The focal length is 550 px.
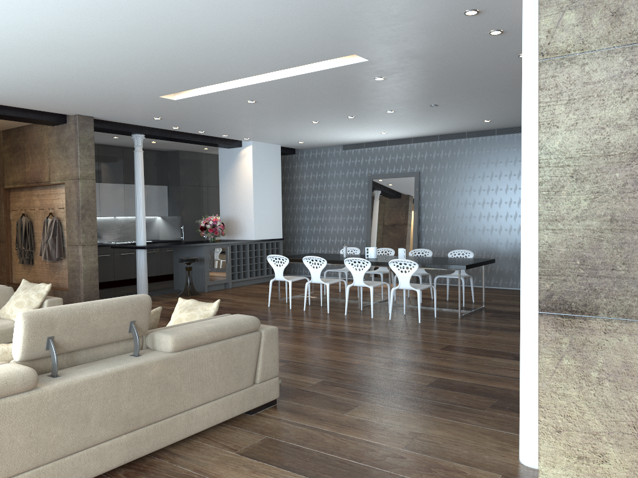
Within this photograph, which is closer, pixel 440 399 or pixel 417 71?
pixel 440 399

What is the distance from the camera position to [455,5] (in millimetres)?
4221

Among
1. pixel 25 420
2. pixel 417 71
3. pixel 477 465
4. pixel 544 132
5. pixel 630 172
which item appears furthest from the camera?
pixel 417 71

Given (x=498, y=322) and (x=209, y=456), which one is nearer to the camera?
(x=209, y=456)

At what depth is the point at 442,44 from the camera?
5172mm

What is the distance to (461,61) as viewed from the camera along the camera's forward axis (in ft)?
18.9

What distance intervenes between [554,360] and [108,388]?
2.22 m

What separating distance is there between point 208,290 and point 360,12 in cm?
733

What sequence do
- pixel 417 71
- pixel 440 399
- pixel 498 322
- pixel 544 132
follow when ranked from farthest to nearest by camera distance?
pixel 498 322
pixel 417 71
pixel 440 399
pixel 544 132

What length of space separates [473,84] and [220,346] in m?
4.84

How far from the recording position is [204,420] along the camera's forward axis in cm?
352

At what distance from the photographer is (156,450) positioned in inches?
132

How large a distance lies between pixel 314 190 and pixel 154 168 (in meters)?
3.73

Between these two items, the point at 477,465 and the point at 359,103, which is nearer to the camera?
the point at 477,465

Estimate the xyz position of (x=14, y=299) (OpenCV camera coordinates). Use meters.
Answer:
(-3.16, 0.63, 5.72)

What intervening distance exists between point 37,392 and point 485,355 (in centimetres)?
413

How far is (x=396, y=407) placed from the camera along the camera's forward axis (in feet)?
13.2

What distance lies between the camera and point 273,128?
32.5 ft

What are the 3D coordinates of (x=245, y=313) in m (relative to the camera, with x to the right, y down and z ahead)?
(-1.08, 1.09, 8.06)

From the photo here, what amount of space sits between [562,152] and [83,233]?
25.3 feet

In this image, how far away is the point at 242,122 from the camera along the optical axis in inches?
362

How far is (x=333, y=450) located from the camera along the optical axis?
3.31 m

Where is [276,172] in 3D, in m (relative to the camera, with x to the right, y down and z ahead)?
(-0.92, -1.45, 12.11)
